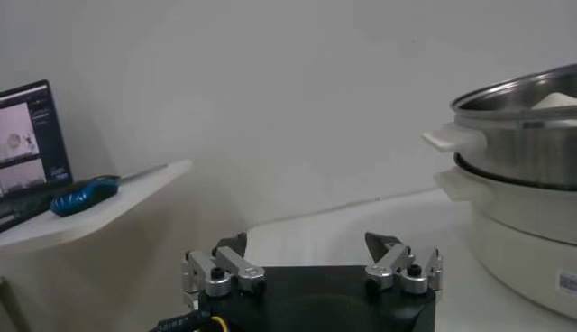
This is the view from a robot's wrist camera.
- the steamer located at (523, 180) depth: 28.0 cm
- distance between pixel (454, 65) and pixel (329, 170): 33.8 cm
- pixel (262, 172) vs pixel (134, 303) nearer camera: Pixel (262, 172)
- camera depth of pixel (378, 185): 68.6 cm
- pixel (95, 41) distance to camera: 67.8 cm
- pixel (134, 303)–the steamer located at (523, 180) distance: 98.7 cm
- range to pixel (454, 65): 60.1 cm
